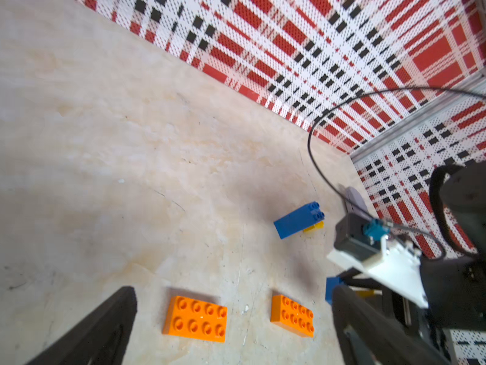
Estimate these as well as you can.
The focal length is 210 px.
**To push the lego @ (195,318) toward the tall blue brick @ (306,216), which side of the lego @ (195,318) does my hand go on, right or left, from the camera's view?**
left

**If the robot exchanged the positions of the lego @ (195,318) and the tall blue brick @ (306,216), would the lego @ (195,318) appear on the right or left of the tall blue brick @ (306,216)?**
right

